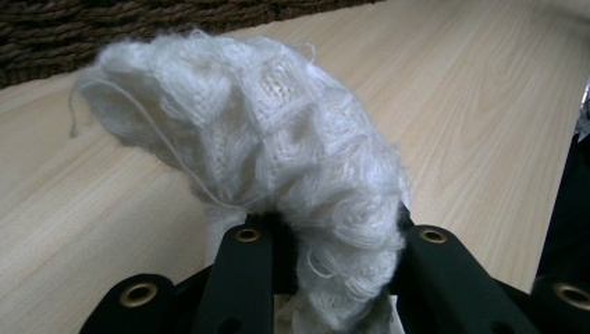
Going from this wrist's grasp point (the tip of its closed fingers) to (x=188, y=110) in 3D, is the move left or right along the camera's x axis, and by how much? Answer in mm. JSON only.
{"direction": "left", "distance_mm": 31}

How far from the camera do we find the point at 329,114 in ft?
0.22

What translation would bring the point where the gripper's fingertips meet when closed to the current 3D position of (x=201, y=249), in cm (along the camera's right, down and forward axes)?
(-5.2, 3.0, 2.2)

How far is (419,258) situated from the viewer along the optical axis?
6.5 centimetres

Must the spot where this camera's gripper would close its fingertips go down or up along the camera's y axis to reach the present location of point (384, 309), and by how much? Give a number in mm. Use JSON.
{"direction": "down", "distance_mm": 27}

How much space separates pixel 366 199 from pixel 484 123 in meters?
0.20

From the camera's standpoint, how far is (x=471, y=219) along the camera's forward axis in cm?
17.5

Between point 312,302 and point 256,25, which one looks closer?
point 312,302

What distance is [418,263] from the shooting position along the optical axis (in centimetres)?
6.4

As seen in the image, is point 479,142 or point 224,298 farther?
point 479,142

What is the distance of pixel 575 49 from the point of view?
0.29m

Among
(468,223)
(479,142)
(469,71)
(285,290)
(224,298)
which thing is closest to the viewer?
(224,298)

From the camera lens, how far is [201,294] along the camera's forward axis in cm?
6.7

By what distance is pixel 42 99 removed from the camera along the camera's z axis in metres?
0.15

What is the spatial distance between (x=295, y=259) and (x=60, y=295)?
104 millimetres

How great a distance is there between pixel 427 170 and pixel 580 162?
0.884ft

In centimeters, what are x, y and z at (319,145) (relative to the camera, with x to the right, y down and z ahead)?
(0.5, -0.5, 6.5)

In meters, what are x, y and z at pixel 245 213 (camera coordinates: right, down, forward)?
(-0.013, 0.012, 0.078)

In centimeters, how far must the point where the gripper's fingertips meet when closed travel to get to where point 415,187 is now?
8.7

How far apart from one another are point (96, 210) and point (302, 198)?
0.11 m

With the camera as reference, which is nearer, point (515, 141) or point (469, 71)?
point (515, 141)

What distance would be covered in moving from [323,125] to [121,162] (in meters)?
0.12

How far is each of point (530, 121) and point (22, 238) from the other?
1.030 feet

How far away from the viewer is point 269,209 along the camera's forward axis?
0.07 m

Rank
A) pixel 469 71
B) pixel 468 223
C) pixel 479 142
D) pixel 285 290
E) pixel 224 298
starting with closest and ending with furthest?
pixel 224 298, pixel 285 290, pixel 468 223, pixel 479 142, pixel 469 71

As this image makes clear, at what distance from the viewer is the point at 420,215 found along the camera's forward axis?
0.17 m

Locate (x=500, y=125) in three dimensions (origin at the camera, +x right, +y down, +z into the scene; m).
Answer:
(0.148, -0.030, 0.217)
